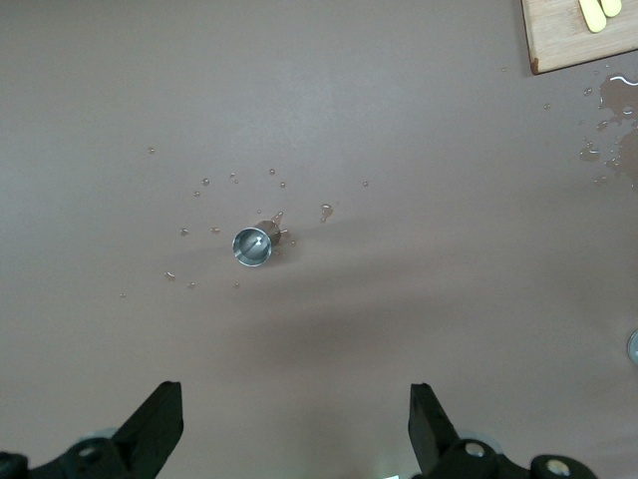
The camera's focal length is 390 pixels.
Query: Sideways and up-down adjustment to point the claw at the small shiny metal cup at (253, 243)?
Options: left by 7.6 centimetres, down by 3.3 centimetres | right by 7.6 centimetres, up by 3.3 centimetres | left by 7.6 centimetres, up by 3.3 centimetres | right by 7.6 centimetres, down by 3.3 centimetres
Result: left by 7.6 centimetres, up by 3.3 centimetres
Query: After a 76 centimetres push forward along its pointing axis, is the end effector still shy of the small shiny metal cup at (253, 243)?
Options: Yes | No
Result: No
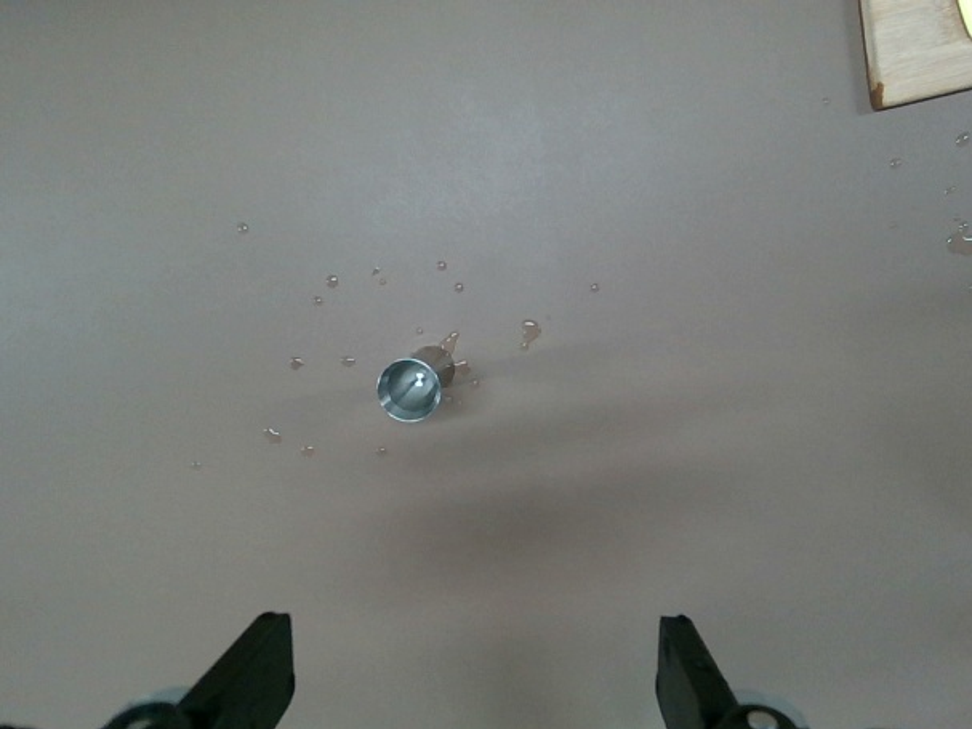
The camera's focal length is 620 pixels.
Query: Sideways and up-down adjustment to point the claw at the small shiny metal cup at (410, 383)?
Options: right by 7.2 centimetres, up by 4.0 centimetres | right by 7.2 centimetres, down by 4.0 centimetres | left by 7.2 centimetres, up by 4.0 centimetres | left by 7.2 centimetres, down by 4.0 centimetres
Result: left by 7.2 centimetres, up by 4.0 centimetres
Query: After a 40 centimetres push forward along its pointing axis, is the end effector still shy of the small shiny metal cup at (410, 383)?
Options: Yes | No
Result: No
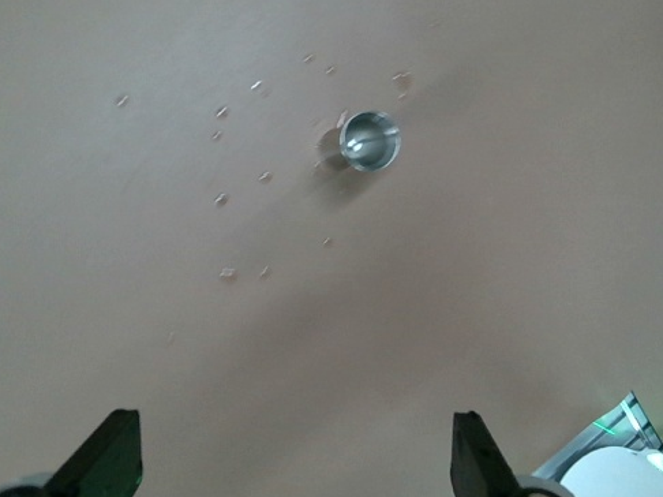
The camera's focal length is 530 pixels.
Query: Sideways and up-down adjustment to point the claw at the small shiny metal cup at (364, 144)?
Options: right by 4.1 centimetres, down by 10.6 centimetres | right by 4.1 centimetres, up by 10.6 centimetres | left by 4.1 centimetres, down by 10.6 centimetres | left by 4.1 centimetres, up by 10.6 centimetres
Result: right by 4.1 centimetres, up by 10.6 centimetres
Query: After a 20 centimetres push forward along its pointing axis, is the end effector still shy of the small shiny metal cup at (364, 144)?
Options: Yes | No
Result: Yes
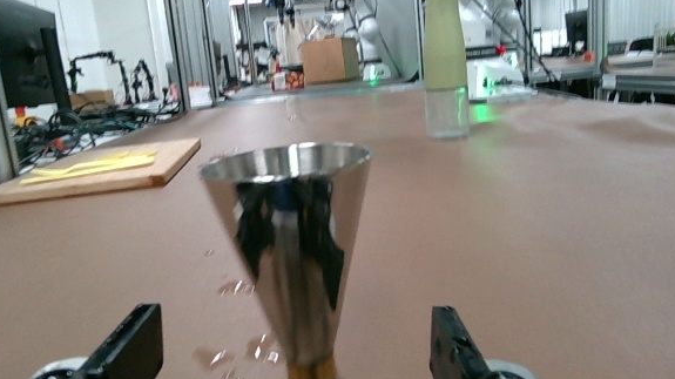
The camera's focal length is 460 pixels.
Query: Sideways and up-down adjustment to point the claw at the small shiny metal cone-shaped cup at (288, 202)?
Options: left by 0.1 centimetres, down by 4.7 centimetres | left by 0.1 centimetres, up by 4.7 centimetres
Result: left by 0.1 centimetres, up by 4.7 centimetres
